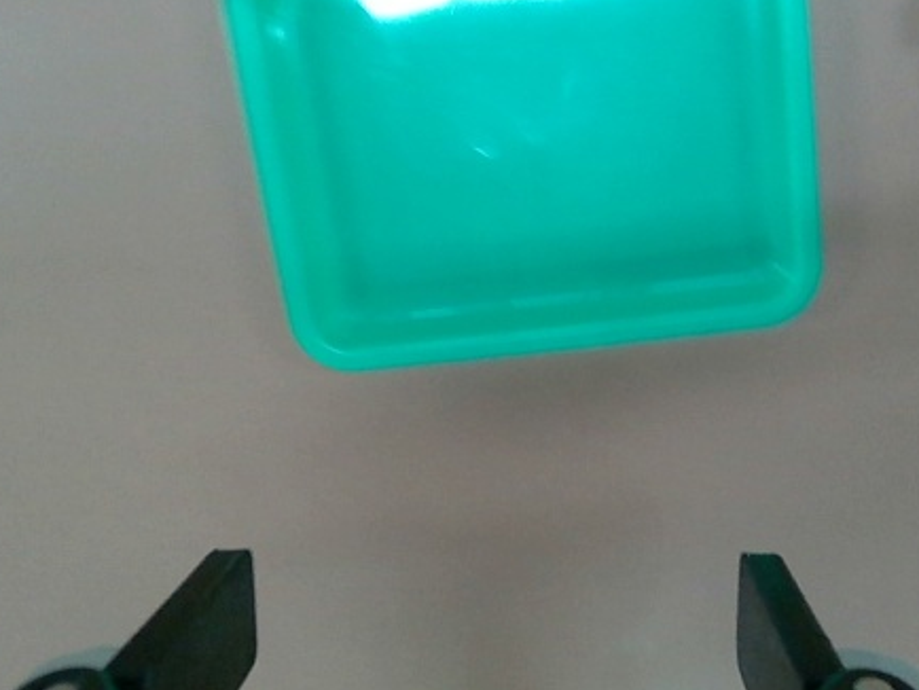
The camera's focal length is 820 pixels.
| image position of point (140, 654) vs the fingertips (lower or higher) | Lower. |
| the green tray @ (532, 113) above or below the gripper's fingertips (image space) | Above. |
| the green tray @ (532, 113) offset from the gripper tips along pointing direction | 0.36 meters. |
